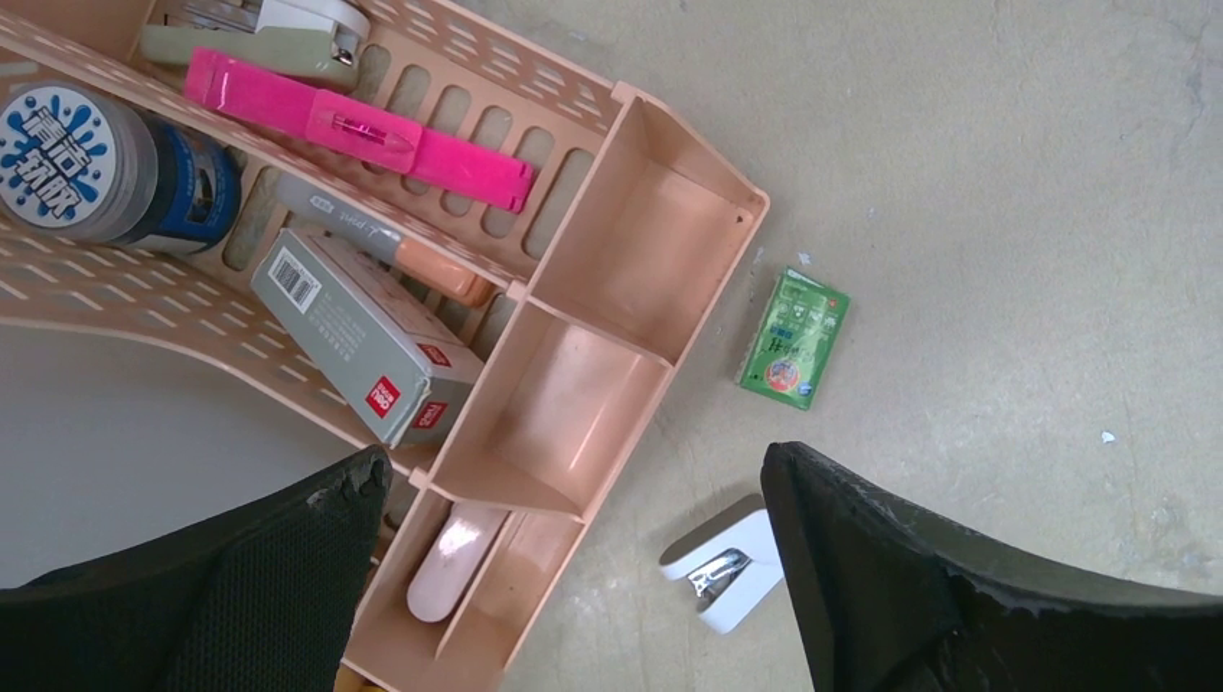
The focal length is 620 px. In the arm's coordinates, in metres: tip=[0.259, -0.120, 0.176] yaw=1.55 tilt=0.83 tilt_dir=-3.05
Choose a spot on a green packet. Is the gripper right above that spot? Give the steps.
Green packet: at (804, 316)
Where the gripper would land: (636, 405)
Error right in the picture ≈ 0.075 m
Error up in the picture ≈ 0.041 m
Picture right, in the arm's axes = (cos(yaw), sin(yaw)) = (cos(1.55), sin(1.55)) = (0.021, 1.000)
Picture up, in the arm's axes = (-sin(yaw), cos(yaw)) = (-1.000, 0.021)
Move = error right × picture right + error up × picture up = 0.075 × (0.021, 1.000) + 0.041 × (-1.000, 0.021) = (-0.039, 0.076) m
Goal = tip + move = (0.259, -0.120) + (-0.039, 0.076) = (0.220, -0.044) m
Length of the move = √((-0.039)² + 0.076²) = 0.085 m
Lined up (within 0.02 m)? 0.085 ≥ 0.02, so no
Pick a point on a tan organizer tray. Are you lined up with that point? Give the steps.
Tan organizer tray: at (609, 263)
Where the gripper would land: (636, 405)
Error right in the picture ≈ -0.016 m
Error up in the picture ≈ 0.068 m
Picture right, in the arm's axes = (cos(yaw), sin(yaw)) = (cos(1.55), sin(1.55)) = (0.021, 1.000)
Picture up, in the arm's axes = (-sin(yaw), cos(yaw)) = (-1.000, 0.021)
Move = error right × picture right + error up × picture up = -0.016 × (0.021, 1.000) + 0.068 × (-1.000, 0.021) = (-0.068, -0.015) m
Goal = tip + move = (0.259, -0.120) + (-0.068, -0.015) = (0.191, -0.135) m
Length of the move = √((-0.068)² + (-0.015)²) = 0.070 m
Lined up (within 0.02 m)? 0.070 ≥ 0.02, so no
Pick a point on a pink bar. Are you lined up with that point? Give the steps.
Pink bar: at (235, 87)
Where the gripper would land: (636, 405)
Error right in the picture ≈ -0.181 m
Error up in the picture ≈ 0.144 m
Picture right, in the arm's axes = (cos(yaw), sin(yaw)) = (cos(1.55), sin(1.55)) = (0.021, 1.000)
Picture up, in the arm's axes = (-sin(yaw), cos(yaw)) = (-1.000, 0.021)
Move = error right × picture right + error up × picture up = -0.181 × (0.021, 1.000) + 0.144 × (-1.000, 0.021) = (-0.148, -0.178) m
Goal = tip + move = (0.259, -0.120) + (-0.148, -0.178) = (0.111, -0.298) m
Length of the move = √((-0.148)² + (-0.178)²) = 0.231 m
Lined up (within 0.02 m)? 0.231 ≥ 0.02, so no
